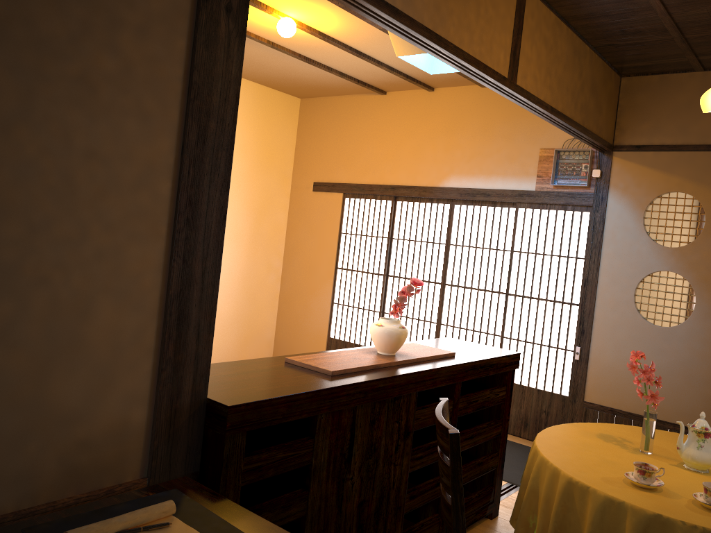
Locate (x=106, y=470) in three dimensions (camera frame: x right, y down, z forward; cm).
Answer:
(-70, 62, 173)

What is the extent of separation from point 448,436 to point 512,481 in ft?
8.24

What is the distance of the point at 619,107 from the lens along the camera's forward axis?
4.88 m

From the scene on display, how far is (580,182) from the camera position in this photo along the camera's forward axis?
5.03 meters

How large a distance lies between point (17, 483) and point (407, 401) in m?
1.61

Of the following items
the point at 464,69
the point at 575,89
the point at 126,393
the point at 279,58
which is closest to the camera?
the point at 126,393

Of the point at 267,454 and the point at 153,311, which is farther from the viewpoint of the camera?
the point at 267,454

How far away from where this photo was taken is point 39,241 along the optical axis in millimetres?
1524

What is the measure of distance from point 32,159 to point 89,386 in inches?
24.4

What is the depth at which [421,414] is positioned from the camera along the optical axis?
2.83 metres

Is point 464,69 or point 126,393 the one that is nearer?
point 126,393

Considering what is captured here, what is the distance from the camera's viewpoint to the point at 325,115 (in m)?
6.83

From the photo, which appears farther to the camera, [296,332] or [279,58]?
[296,332]

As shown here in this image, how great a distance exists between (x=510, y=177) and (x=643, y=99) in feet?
3.95

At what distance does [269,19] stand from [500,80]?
2.03 m

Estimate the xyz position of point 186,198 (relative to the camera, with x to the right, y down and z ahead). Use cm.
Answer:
(-50, -15, 183)

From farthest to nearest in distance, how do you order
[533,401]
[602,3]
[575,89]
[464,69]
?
[533,401], [575,89], [602,3], [464,69]

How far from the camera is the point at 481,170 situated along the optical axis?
561cm

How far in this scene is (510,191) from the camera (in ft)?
17.7

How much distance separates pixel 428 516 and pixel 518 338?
250 cm

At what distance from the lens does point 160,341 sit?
5.98 ft

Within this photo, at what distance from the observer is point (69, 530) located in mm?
1361

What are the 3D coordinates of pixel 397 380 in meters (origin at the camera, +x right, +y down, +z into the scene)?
(0.18, 0.56, 2.62)
